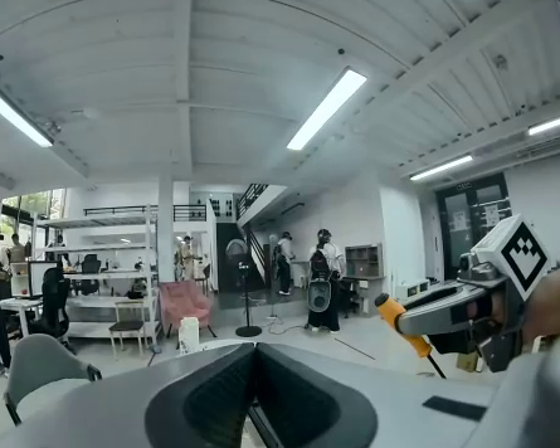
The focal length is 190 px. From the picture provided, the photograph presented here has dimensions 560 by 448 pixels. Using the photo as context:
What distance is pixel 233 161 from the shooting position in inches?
128.78

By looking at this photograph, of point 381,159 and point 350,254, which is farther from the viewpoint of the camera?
point 350,254

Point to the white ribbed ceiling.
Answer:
[185,25]

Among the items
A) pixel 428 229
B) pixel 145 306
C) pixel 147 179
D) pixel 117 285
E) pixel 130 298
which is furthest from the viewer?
pixel 428 229

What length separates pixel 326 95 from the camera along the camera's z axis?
1.529 metres

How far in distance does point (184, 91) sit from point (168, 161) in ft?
5.837

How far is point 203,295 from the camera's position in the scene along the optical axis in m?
2.666

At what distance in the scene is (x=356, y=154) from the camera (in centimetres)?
329.9

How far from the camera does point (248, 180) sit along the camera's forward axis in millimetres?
3501

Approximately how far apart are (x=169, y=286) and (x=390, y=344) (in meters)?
3.256

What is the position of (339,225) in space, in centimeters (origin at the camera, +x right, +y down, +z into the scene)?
(137.0, 3.0, 439.3)

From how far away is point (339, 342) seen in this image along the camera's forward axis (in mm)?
2258

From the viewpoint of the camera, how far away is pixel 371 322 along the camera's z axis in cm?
283.6

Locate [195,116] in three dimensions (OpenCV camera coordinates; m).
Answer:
(-0.978, -1.339, 2.051)

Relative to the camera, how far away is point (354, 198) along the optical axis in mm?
4017

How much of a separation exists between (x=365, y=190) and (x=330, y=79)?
244.6 cm

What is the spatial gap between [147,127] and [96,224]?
179.5cm

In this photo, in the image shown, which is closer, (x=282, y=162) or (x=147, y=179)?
(x=147, y=179)
